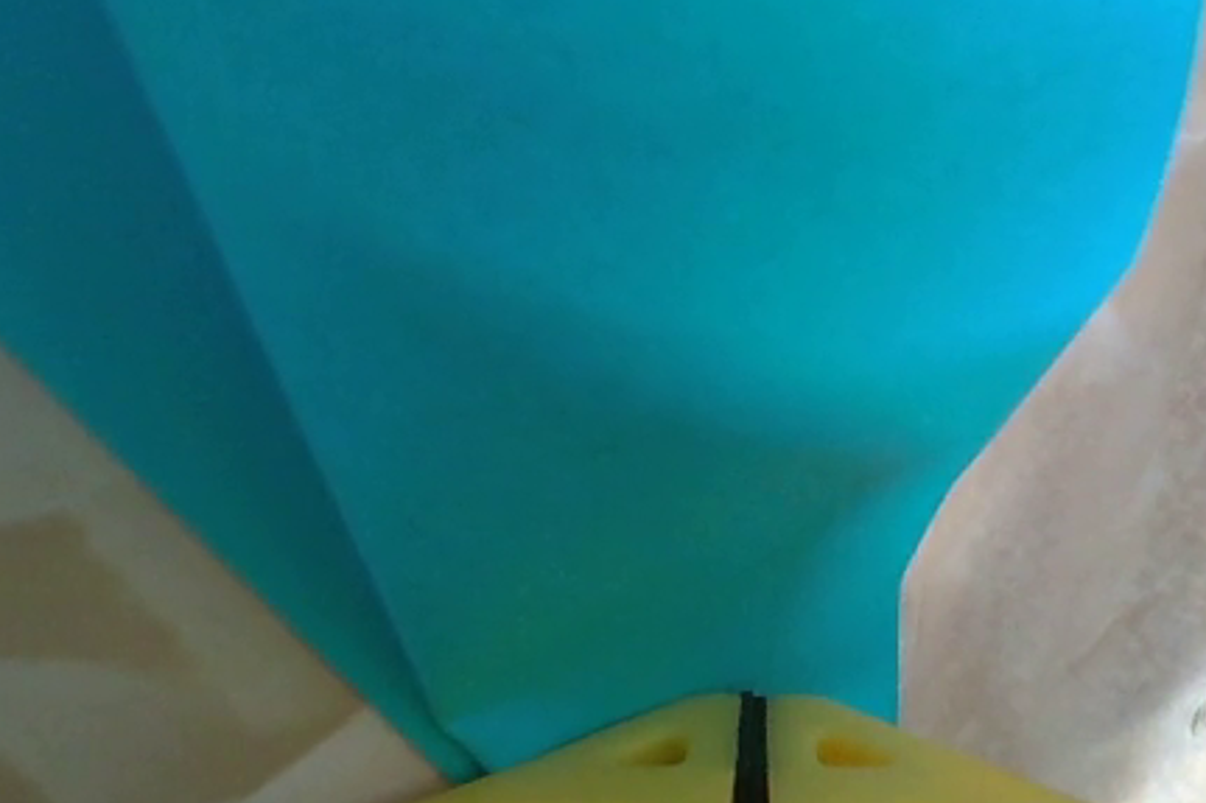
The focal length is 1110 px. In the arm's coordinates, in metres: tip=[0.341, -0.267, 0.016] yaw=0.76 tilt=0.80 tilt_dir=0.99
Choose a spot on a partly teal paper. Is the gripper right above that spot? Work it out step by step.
Partly teal paper: at (664, 57)
Spot straight below the gripper: (732, 734)
Gap right in the picture ~ -0.008 m
Gap up in the picture ~ 0.057 m
Picture right, in the arm's axes = (cos(yaw), sin(yaw)) = (cos(0.76), sin(0.76)) = (0.725, 0.689)
Picture up, in the arm's axes = (-sin(yaw), cos(yaw)) = (-0.689, 0.725)
Move = gap right * picture right + gap up * picture up = -0.008 * (0.725, 0.689) + 0.057 * (-0.689, 0.725) = (-0.045, 0.036) m
New position = tip + move = (0.341, -0.267) + (-0.045, 0.036) = (0.296, -0.231) m
Distance to move = sqrt((-0.045)**2 + 0.036**2) = 0.058 m
Lined up (within 0.02 m)? 0.058 >= 0.02, so no
